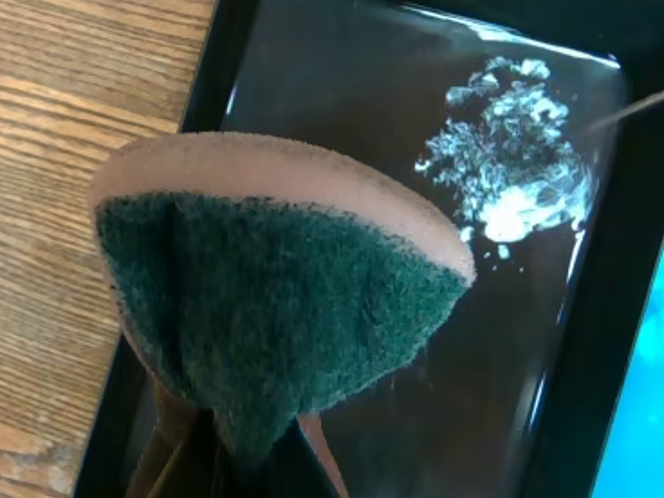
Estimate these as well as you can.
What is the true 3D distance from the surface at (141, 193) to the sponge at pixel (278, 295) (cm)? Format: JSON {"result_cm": 2.3}
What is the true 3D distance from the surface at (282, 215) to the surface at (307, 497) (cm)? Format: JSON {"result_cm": 3.3}
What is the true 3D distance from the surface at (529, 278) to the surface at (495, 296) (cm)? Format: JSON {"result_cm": 1.7}
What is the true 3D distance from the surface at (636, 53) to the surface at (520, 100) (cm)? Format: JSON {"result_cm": 4.8}
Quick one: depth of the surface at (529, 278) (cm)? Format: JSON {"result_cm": 27.2}
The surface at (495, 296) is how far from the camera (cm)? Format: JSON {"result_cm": 27.2}
